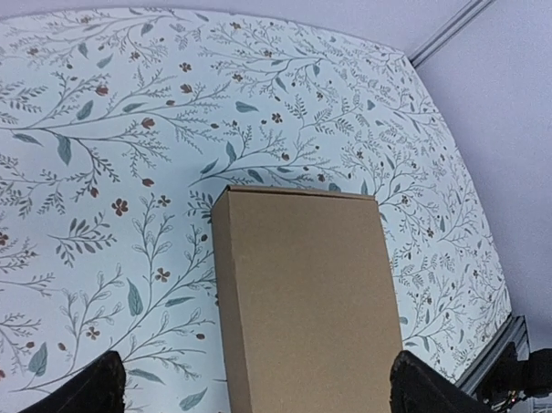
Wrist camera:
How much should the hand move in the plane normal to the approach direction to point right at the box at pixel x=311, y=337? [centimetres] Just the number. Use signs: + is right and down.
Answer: [4.7, 11.9]
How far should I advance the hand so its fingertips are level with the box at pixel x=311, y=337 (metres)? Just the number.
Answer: 0.125
